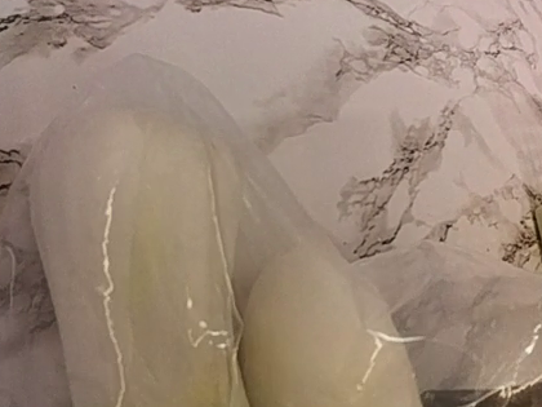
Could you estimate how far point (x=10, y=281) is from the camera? roughly 11.9 centimetres
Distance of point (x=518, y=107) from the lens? roughly 30.8 centimetres
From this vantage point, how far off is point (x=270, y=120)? roughly 18.1 centimetres
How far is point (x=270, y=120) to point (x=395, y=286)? roughly 9.4 centimetres
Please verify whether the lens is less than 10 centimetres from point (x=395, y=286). nope
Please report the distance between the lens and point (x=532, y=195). roughly 28.8 centimetres
